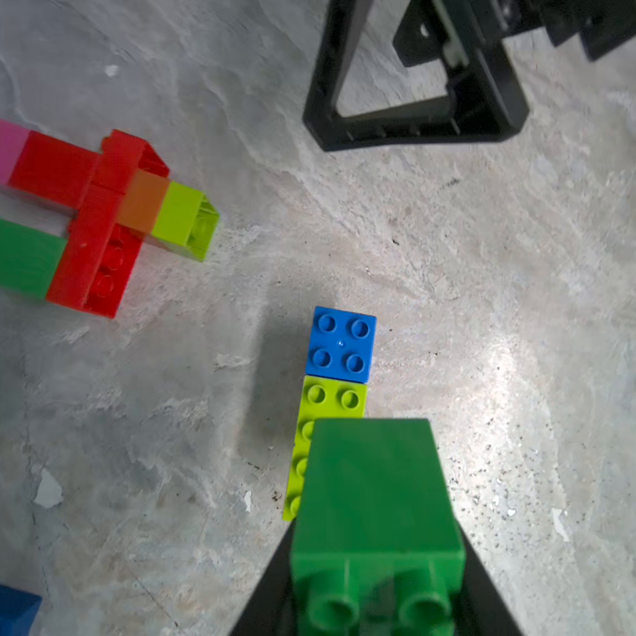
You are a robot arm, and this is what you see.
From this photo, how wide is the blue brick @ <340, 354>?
Somewhere near 0.031 m.
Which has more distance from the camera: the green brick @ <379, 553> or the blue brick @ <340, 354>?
The blue brick is further.
